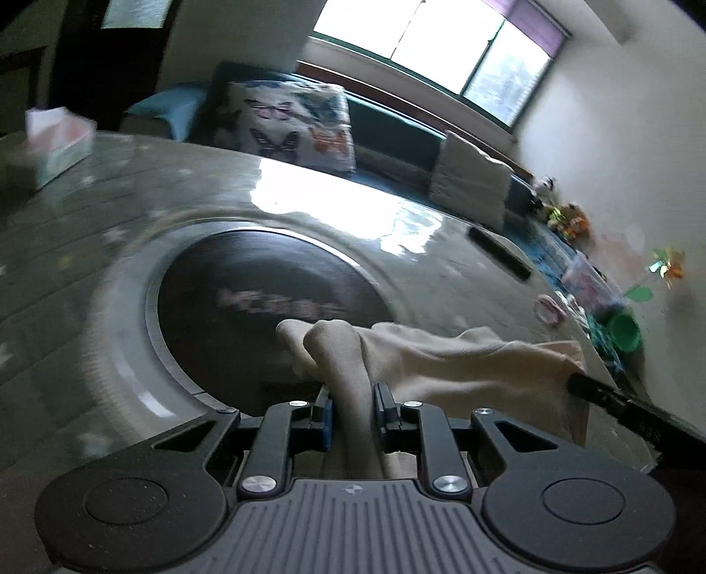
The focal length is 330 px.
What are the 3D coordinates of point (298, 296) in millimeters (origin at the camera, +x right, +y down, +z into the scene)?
(-53, -14, 304)

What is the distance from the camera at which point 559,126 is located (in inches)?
81.06

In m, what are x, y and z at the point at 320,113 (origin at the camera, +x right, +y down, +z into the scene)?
(-0.170, -0.955, 1.374)

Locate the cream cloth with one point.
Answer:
(441,353)

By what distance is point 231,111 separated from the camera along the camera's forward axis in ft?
4.002

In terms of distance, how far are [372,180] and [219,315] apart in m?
1.597

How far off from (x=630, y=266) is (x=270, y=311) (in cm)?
221.5

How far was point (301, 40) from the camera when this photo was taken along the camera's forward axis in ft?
4.408

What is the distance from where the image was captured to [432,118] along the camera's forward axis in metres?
2.117

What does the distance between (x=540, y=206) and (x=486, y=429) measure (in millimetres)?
2548

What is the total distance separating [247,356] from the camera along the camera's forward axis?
236 mm

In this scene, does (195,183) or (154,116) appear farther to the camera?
(154,116)

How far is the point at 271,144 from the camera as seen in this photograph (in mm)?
1254

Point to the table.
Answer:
[53, 247]

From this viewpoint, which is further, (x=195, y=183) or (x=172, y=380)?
(x=195, y=183)

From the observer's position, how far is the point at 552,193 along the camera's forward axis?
2.162 metres

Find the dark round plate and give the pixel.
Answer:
(247, 283)

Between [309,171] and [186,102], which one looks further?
[186,102]

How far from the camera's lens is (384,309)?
13.48 inches

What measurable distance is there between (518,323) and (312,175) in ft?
1.340
